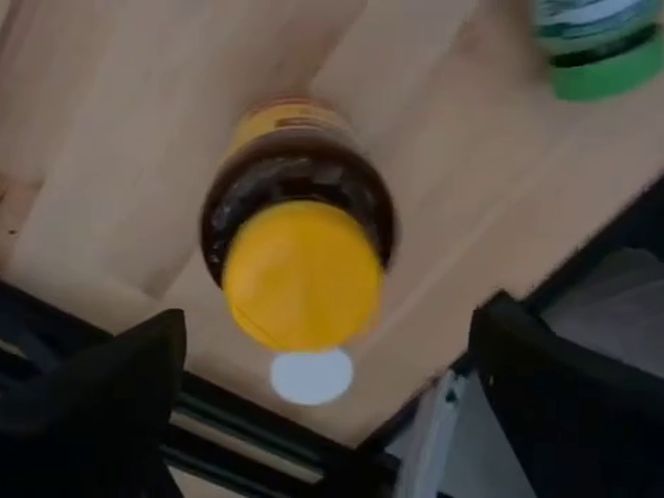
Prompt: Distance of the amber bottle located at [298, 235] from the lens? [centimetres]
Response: Roughly 12.4 centimetres.

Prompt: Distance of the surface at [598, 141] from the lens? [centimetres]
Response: Roughly 26.2 centimetres.

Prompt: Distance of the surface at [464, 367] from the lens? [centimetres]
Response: Roughly 33.3 centimetres.

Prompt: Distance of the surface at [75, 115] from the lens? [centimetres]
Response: Roughly 22.6 centimetres.

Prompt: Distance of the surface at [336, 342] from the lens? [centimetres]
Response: Roughly 14.0 centimetres.

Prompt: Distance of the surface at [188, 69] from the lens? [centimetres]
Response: Roughly 22.2 centimetres.

